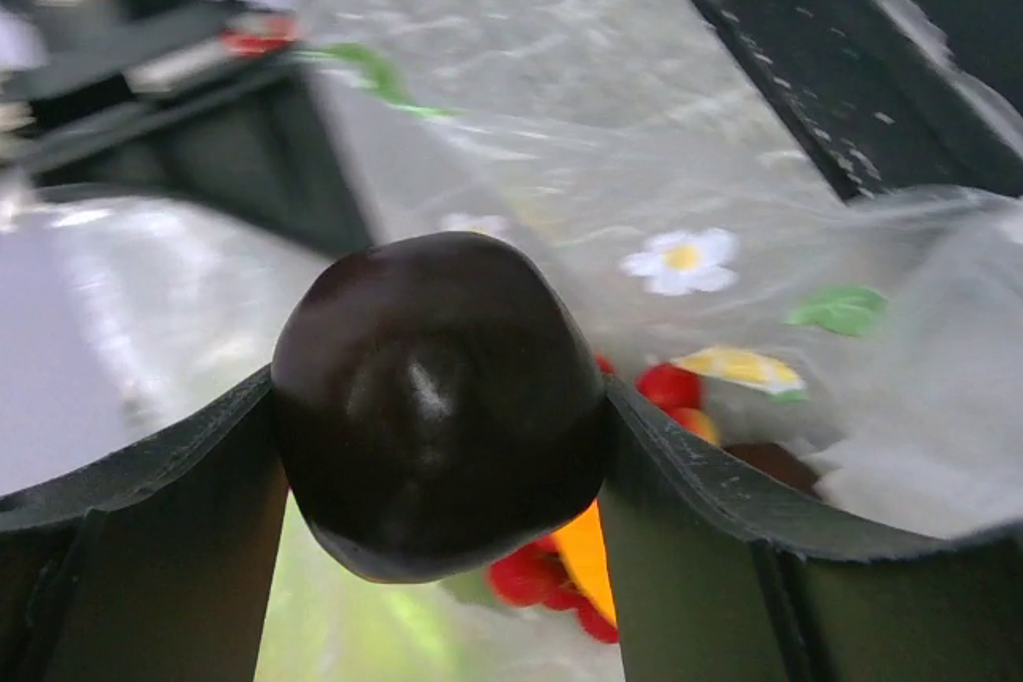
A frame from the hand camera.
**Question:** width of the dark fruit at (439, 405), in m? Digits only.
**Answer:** 0.058

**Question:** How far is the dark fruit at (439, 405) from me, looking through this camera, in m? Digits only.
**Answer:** 0.108

